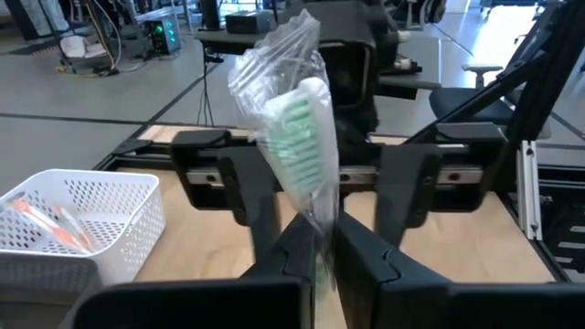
camera image wise should i go up or down to be aiming at the wrapped green toothbrush at (302, 137)
Tell me briefly.
Answer: Up, as the camera sees it.
What's the lateral misalignment of the wrapped green toothbrush at (302, 137) relative to the jaws? Tell me briefly.
Answer: 0.3 in to the left, roughly.
